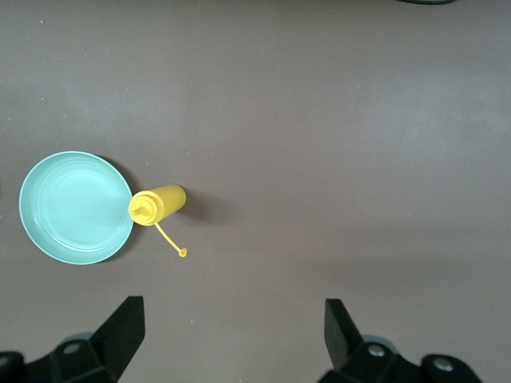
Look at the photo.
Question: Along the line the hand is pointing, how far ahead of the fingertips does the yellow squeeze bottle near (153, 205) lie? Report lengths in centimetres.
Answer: 24.8cm forward.

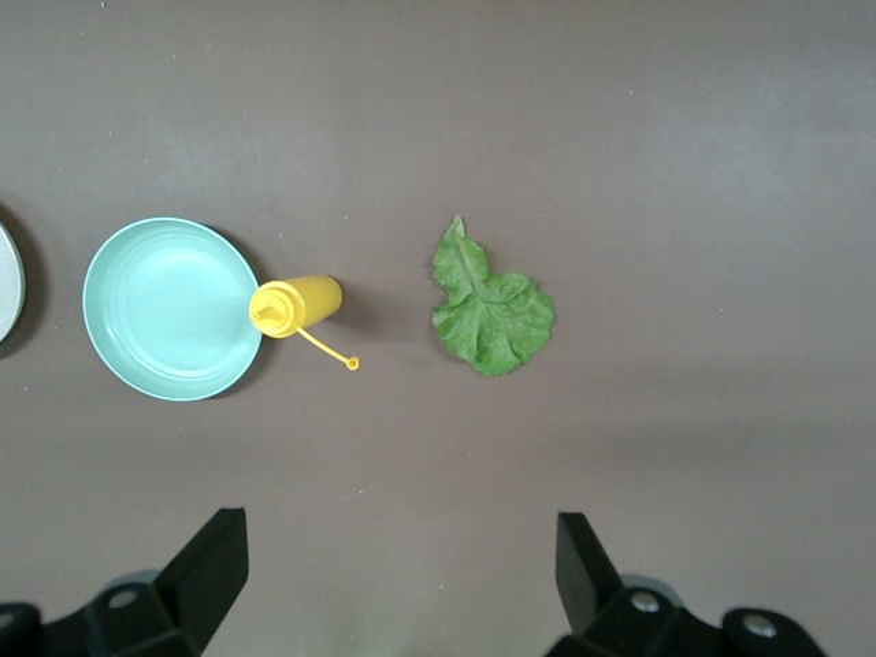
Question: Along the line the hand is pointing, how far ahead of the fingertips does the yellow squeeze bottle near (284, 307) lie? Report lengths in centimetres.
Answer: 27.2cm forward.

